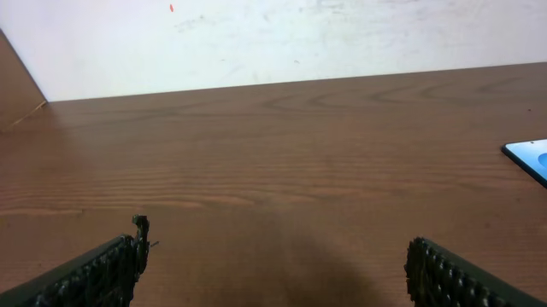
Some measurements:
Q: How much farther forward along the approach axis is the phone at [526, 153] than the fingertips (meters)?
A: 0.231
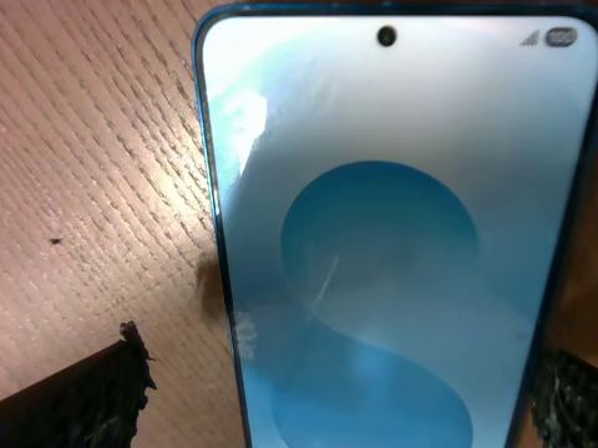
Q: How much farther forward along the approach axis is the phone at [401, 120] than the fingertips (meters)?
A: 0.011
